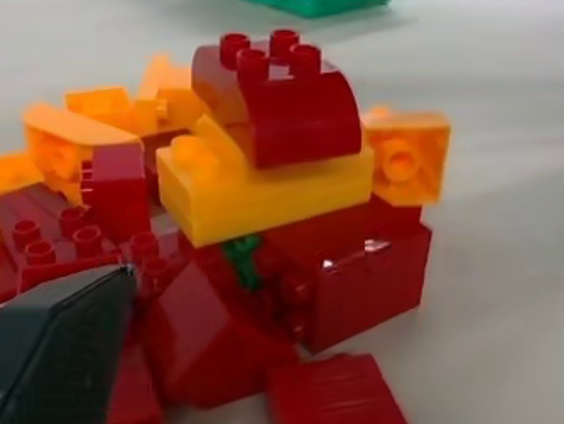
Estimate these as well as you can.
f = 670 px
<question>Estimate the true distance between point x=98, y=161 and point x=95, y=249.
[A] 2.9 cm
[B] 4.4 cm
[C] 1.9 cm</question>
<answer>B</answer>
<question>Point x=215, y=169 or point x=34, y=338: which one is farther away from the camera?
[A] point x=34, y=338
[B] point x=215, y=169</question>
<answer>B</answer>
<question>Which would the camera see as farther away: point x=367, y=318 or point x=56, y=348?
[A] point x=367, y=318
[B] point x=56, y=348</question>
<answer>A</answer>
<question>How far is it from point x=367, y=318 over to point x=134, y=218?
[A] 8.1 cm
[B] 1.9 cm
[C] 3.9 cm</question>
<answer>A</answer>
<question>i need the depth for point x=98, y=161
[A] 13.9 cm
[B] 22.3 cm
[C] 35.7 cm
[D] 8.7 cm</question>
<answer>B</answer>
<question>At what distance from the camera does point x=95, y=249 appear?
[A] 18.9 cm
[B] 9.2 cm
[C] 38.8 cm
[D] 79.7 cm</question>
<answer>A</answer>
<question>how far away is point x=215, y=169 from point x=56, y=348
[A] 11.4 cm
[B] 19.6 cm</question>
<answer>A</answer>
